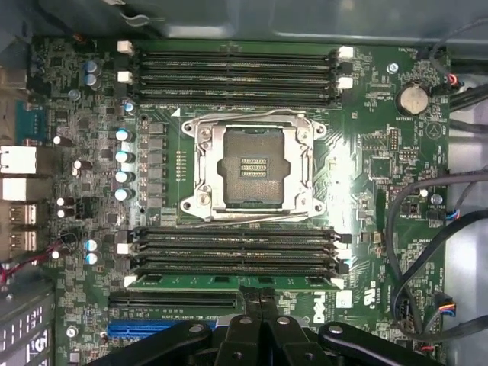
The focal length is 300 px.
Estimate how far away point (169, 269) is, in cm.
21.5
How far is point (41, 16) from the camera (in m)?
0.18
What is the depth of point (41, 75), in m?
0.21
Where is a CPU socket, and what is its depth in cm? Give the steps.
Position in the image: (255, 158)
Opposite edges: (194, 165), (313, 165)
Size in pixels = 313 - 194 = 119 px
Real size ≈ 8.3 cm
Distance = focal length × real size / size in pixels = 300 × 8.3 / 119 = 20.9 cm
